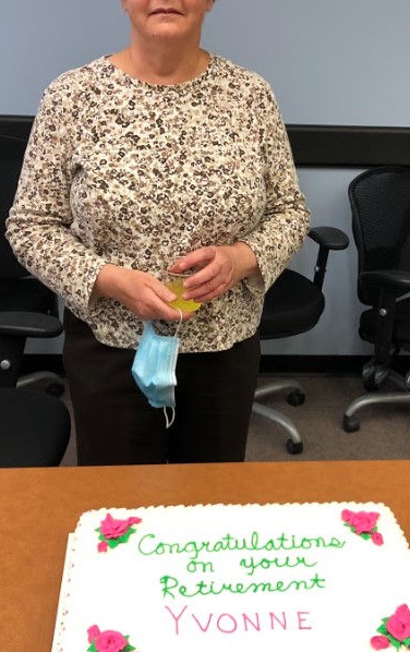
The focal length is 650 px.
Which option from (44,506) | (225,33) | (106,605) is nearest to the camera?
(106,605)

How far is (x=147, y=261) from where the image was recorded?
1.21 m

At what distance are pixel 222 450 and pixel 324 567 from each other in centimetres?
60

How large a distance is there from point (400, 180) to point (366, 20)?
2.02 ft

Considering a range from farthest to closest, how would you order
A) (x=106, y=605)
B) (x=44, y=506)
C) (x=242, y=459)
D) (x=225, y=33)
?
(x=225, y=33) > (x=242, y=459) > (x=44, y=506) > (x=106, y=605)

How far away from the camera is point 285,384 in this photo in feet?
9.15

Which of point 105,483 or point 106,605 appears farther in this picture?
point 105,483

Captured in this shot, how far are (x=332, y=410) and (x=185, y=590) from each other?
6.85 feet

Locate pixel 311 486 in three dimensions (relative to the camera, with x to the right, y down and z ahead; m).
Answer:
(0.17, 0.26, 1.04)

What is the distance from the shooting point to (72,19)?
2359 mm

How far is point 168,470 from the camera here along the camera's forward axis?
107 centimetres

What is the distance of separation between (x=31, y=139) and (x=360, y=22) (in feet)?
5.60

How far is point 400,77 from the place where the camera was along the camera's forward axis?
254 cm

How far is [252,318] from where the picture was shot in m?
1.35

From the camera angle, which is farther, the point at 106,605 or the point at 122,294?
the point at 122,294

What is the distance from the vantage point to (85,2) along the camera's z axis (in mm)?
2337

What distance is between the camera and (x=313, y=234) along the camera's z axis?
97.7 inches

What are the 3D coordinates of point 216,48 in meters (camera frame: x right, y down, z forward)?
(0.04, -1.05, 2.45)

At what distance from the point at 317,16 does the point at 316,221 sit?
2.60 feet

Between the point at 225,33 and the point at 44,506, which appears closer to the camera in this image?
the point at 44,506

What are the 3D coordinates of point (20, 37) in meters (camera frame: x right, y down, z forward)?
(-0.68, -1.06, 2.38)

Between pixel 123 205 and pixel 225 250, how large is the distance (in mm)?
201

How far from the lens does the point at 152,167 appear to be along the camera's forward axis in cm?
117
